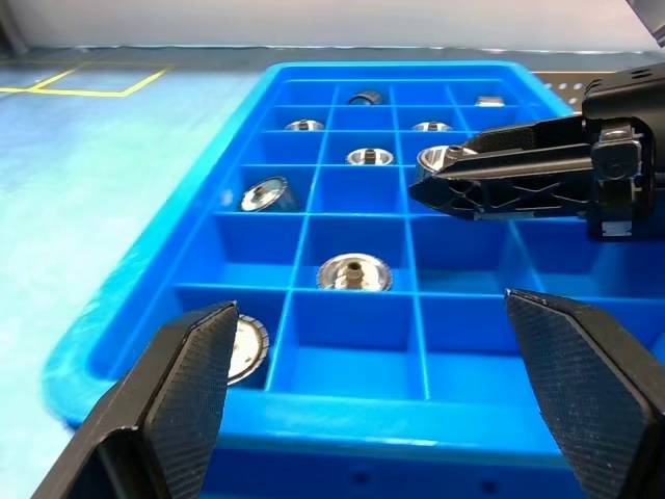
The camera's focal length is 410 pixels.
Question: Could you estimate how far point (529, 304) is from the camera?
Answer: About 9.4 centimetres.

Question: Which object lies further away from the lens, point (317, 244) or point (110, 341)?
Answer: It's point (317, 244).

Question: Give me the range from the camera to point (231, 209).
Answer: 23.0 centimetres.

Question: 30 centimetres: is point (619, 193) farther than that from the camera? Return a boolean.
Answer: false

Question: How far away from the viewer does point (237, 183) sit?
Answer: Maybe 24.1 centimetres.

